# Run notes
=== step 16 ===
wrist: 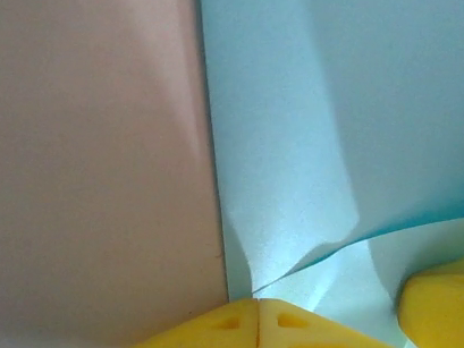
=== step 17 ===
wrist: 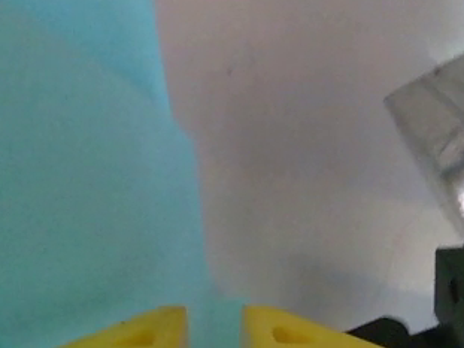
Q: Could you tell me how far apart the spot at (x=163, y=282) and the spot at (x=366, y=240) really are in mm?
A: Looks like 104 millimetres.
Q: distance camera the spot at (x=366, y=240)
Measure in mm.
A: About 218 millimetres.
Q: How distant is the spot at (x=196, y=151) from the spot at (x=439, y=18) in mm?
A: Roughly 152 millimetres.
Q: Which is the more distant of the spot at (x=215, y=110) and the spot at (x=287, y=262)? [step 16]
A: the spot at (x=287, y=262)
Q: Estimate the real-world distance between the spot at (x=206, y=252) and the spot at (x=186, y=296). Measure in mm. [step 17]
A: My estimate is 11 millimetres.
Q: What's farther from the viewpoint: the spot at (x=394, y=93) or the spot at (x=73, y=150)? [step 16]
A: The farther one is the spot at (x=394, y=93).
